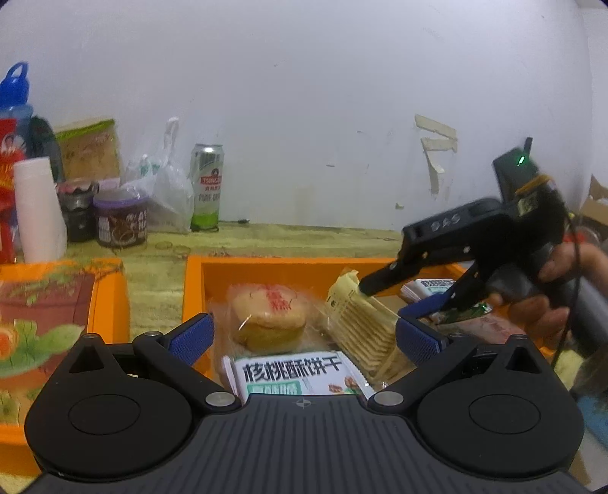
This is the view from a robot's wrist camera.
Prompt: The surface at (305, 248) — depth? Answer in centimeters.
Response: approx. 52.3 cm

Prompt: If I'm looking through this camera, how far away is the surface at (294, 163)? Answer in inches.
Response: approx. 23.5 in

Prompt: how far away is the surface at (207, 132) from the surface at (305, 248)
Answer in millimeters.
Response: approx. 306 mm

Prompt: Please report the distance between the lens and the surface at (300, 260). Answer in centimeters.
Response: approx. 33.2 cm

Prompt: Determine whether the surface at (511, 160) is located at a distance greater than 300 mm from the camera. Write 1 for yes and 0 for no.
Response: 0

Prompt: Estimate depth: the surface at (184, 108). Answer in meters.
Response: approx. 0.481 m

